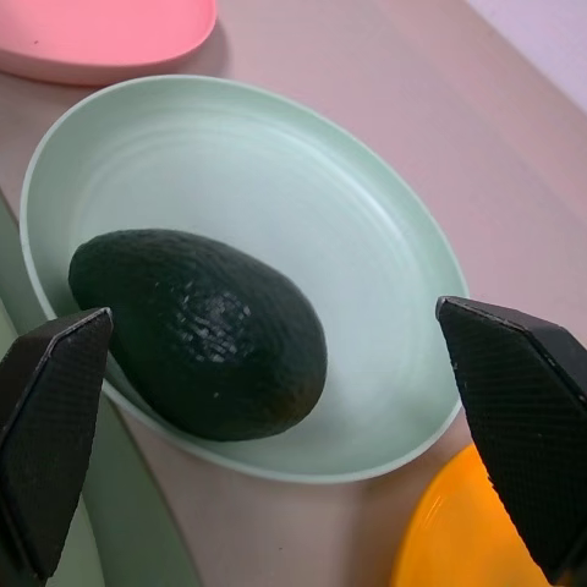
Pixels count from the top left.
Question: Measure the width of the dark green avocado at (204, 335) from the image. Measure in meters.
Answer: The breadth of the dark green avocado at (204, 335) is about 0.056 m.

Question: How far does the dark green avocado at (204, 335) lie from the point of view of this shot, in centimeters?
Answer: The dark green avocado at (204, 335) is at a depth of 12.8 cm.

